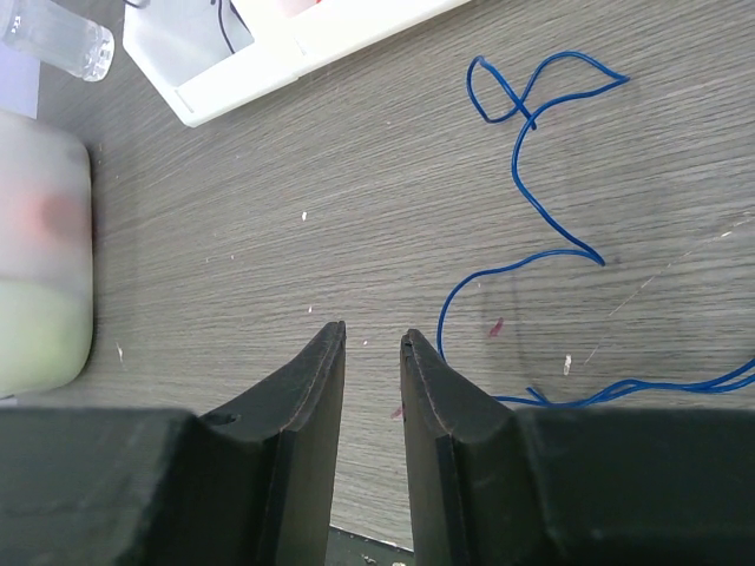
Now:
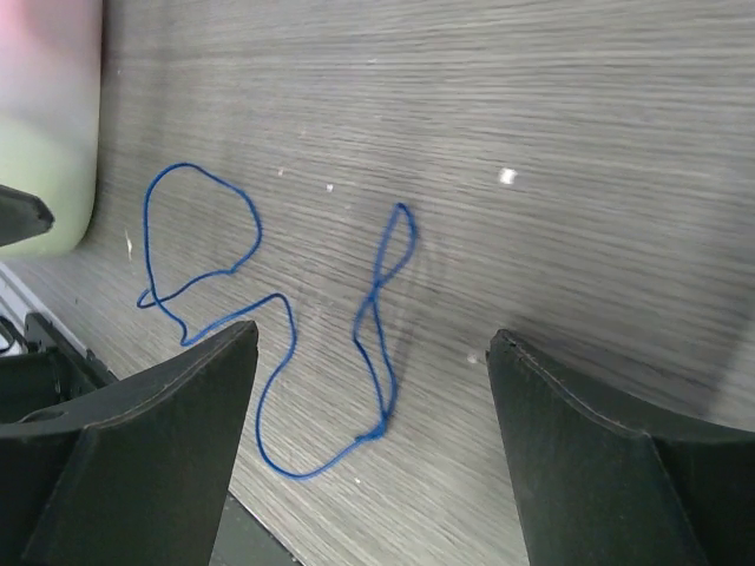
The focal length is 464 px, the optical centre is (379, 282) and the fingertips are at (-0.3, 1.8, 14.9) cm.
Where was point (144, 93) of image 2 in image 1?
[123, 250]
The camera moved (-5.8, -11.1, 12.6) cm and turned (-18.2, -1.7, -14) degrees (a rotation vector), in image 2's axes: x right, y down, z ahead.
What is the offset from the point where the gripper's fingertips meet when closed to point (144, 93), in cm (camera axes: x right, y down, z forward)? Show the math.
In image 1: (123, 250)
Lens distortion: small
Corrected for the turn = (123, 250) rotated by (18.2, 1.7, 14) degrees = (152, 29)
Parallax in y = 29 - 93 = -64 px
Pixels from centre = 29 - 282 = -253 px
Depth = (focal length × move down - pixels from centre × move ahead) / parallax = (464 × (-11.1) - (-253) × 12.6) / (-64) = (-5150.4 - (-3187.8)) / (-64) = -1962.6 / (-64) = 30.7 cm
Right of the camera ≈ -15.8 cm
Down from the camera ≈ -12.6 cm
Offset = (right, down, depth) - fingertips = (-15.8, -12.6, 30.7) - (-0.3, 1.8, 14.9) = (-15.5, -14.4, 15.8) cm
Would closing now pinch that exact spot? no
